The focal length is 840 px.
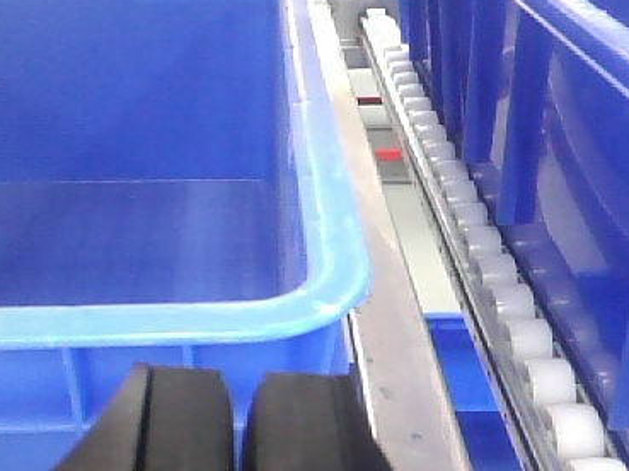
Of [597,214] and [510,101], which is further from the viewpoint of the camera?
[510,101]

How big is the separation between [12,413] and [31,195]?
1.356ft

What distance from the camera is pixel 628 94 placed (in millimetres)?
328

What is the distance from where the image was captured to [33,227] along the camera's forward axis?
0.533 m

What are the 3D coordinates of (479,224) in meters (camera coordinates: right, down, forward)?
(0.109, -0.007, 0.578)

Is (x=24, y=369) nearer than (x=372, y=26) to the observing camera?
Yes

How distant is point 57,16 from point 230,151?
0.145 meters

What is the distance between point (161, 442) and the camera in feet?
0.321

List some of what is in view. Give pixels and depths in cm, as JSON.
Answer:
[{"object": "blue crate", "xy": [34, 331], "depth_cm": 16.6}]

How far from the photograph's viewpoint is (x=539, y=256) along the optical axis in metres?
0.504

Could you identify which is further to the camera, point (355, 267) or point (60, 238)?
point (60, 238)

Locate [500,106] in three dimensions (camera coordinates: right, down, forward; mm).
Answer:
(117, -82, 554)

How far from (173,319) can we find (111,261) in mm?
341

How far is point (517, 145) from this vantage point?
514mm

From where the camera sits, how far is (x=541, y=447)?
40.7 centimetres

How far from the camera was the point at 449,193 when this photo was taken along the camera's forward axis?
2.039ft

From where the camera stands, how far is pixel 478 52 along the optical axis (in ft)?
1.899
